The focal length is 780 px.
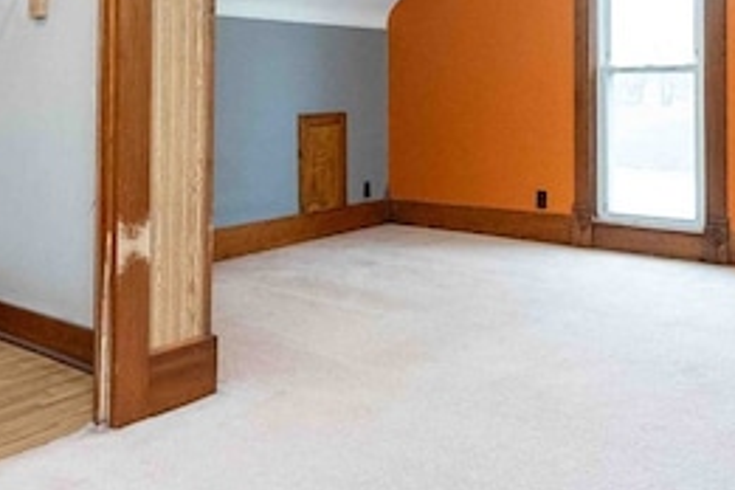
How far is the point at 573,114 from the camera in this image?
4769 millimetres

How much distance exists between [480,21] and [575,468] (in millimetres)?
3781

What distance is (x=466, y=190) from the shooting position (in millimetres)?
5408

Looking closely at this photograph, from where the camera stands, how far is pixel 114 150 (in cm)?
235

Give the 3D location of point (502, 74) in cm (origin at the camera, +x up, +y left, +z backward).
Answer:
(116, -93, -509)

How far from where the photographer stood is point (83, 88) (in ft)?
9.26

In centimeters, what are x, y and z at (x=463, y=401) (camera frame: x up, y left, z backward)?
(-48, -32, -250)

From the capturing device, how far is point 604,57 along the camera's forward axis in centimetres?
462

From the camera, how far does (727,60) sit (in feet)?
13.3

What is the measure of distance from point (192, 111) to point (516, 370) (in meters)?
1.39

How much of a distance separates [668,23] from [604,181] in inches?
41.5

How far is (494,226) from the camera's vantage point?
5.27m

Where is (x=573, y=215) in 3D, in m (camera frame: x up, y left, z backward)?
(0.20, -1.33, -4.85)

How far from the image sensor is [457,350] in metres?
2.99

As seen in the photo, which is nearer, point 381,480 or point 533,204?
point 381,480

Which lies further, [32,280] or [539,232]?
[539,232]

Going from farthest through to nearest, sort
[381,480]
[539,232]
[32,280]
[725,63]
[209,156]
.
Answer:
[539,232] → [725,63] → [32,280] → [209,156] → [381,480]

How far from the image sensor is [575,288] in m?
3.84

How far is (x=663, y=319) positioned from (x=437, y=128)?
263 cm

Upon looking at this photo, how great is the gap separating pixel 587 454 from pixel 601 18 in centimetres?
329

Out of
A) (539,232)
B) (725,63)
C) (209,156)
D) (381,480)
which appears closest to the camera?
(381,480)

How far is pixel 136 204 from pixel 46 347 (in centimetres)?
108

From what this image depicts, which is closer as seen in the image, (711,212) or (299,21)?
(711,212)
